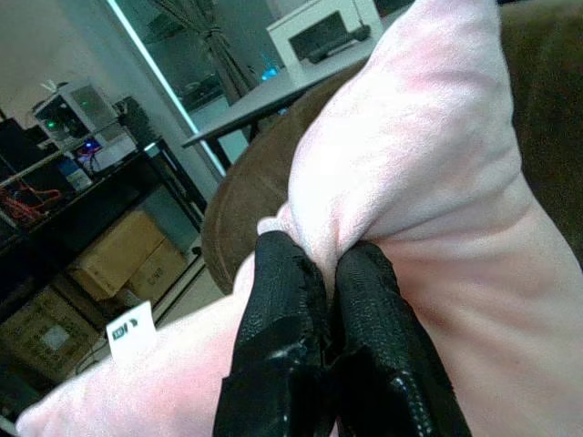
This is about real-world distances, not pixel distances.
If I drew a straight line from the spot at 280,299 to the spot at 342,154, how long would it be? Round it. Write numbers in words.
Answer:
Five centimetres.
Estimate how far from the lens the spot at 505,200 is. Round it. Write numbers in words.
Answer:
Twelve centimetres.
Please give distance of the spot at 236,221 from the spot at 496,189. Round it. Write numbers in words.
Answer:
Sixty-six centimetres.
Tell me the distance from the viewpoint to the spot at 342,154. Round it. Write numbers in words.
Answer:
Ten centimetres.
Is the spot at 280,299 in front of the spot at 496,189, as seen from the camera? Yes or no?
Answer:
Yes.
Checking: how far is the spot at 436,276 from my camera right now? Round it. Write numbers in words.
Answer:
Eleven centimetres.
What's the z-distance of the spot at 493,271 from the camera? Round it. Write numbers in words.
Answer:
Twelve centimetres.
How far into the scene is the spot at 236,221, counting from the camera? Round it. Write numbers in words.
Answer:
Seventy-six centimetres.
